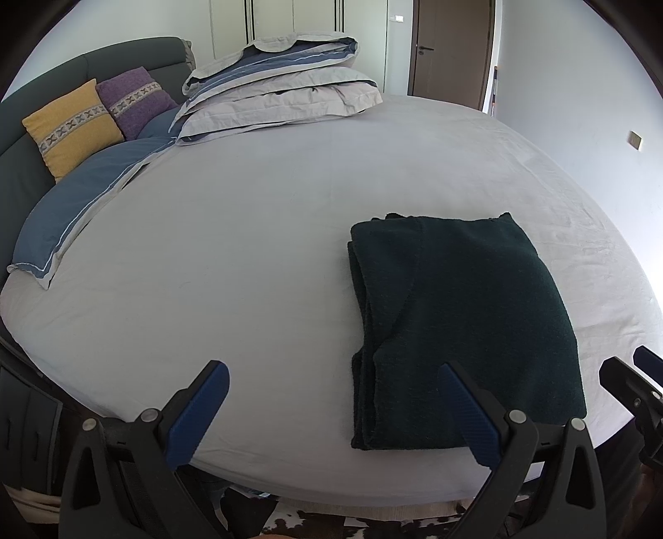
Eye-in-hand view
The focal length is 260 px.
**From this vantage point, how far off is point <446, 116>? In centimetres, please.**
79.3 centimetres.

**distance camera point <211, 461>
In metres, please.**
Maybe 0.159 metres.

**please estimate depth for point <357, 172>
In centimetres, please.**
That's 43.7 centimetres.

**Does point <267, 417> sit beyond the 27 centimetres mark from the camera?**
no

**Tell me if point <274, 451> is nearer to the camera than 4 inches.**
no

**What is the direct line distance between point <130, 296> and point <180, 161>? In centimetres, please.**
About 48.4 centimetres apart.

